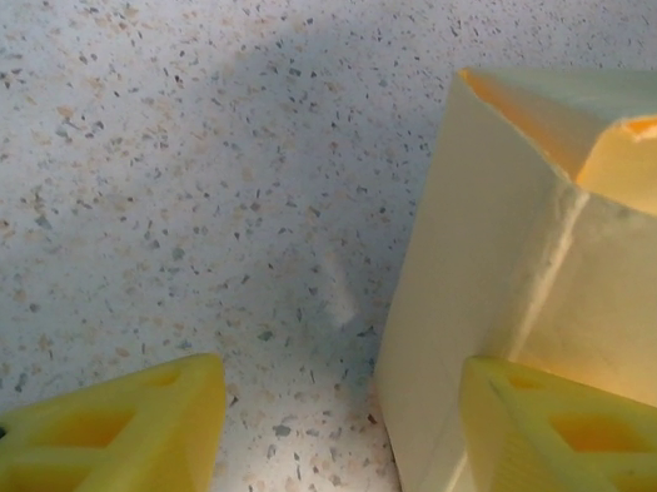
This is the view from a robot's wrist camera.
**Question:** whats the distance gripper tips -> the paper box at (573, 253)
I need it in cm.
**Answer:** 4.8

